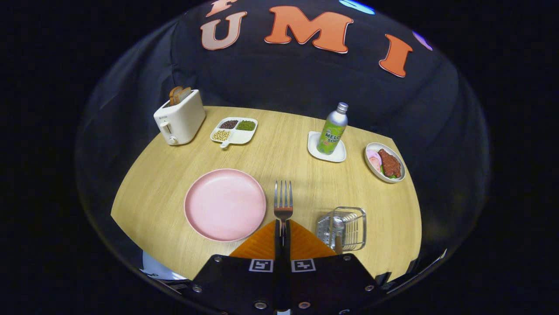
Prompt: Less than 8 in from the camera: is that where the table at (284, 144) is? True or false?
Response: False

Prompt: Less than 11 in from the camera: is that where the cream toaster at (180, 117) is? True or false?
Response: False

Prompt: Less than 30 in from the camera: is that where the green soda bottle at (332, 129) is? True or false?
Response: True

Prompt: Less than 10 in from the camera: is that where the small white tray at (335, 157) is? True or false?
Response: False

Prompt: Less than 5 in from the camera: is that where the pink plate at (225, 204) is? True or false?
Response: False

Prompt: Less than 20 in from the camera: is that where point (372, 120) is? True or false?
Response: False

